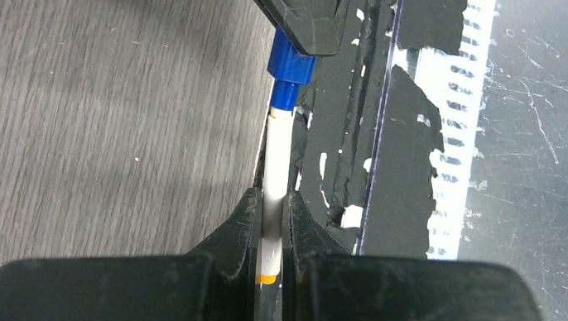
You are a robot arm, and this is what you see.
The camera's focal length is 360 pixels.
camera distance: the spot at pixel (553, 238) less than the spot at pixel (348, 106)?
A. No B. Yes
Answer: A
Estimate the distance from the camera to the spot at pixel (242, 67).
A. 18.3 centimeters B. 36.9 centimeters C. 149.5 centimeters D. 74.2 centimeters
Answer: A
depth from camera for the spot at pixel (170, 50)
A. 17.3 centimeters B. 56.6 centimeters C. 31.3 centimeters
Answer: A
